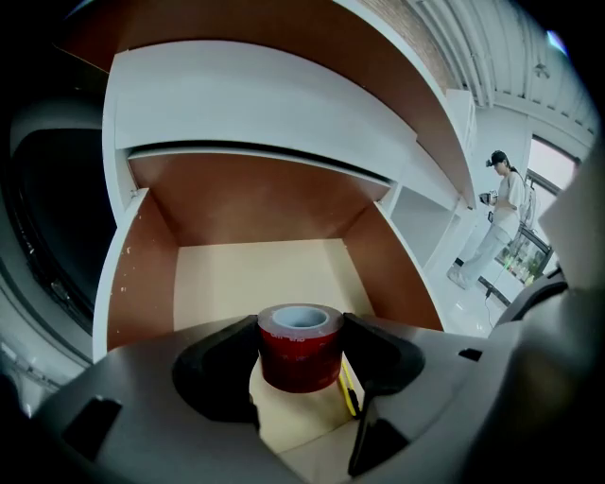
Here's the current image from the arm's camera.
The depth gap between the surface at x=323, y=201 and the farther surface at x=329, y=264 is 5.5 cm.
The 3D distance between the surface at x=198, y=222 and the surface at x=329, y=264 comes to 19.2 cm.
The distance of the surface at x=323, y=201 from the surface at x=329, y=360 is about 16.0 cm.
